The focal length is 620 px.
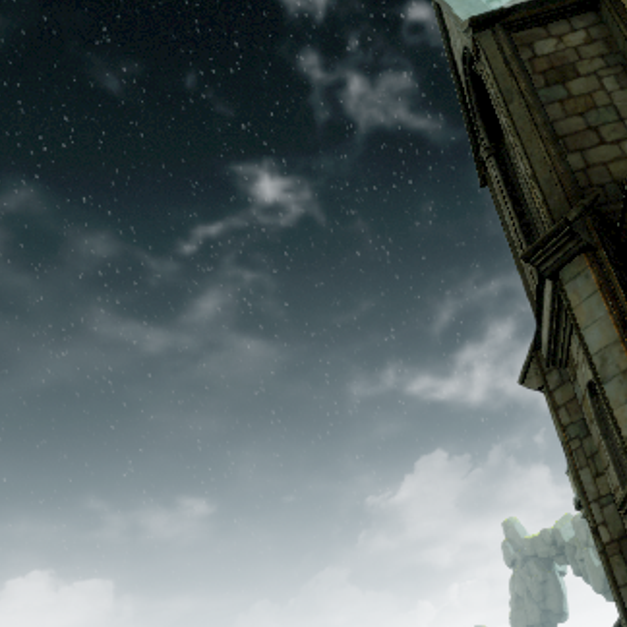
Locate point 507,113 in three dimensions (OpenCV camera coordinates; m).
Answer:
(3.59, -3.56, 11.07)

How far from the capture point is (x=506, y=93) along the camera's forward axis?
1125 cm

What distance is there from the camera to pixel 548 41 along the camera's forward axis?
457 inches

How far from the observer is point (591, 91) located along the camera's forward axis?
34.9ft

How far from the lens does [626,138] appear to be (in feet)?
32.4

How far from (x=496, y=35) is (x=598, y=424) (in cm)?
757

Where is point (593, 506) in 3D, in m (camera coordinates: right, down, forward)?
(5.03, 3.44, 10.19)

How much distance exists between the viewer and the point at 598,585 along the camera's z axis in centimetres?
6144

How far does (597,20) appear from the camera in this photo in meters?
11.6

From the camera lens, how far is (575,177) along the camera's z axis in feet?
32.0

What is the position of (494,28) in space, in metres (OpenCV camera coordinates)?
(3.59, -5.43, 12.02)

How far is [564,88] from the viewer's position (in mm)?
10901

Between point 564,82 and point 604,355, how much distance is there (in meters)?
5.73

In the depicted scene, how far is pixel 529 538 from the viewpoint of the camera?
73144 millimetres
